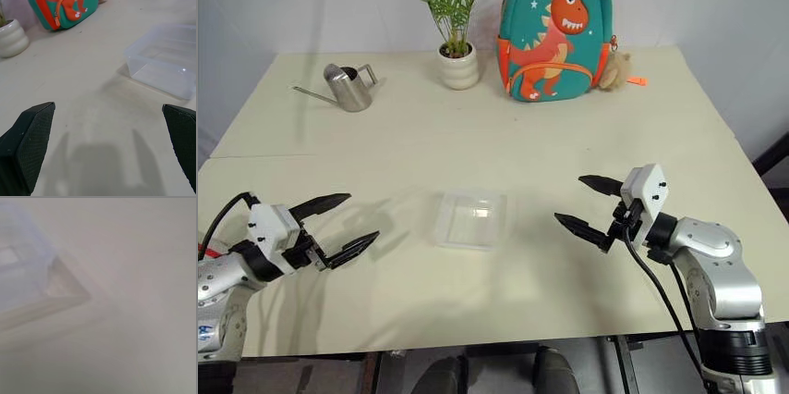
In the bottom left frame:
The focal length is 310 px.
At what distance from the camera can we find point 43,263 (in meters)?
0.302

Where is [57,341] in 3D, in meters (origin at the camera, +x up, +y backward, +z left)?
(-0.035, -0.237, 0.031)

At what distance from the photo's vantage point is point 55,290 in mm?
279

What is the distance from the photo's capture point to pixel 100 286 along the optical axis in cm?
28.7

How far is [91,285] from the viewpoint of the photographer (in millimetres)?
287

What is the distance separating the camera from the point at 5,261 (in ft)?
0.987

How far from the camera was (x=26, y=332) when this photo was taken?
24.0 cm

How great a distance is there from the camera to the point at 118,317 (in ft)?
0.858

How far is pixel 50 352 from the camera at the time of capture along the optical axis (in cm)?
22.8

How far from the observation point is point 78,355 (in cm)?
22.9

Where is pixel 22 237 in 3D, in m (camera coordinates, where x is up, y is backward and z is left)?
(0.064, -0.330, 0.082)
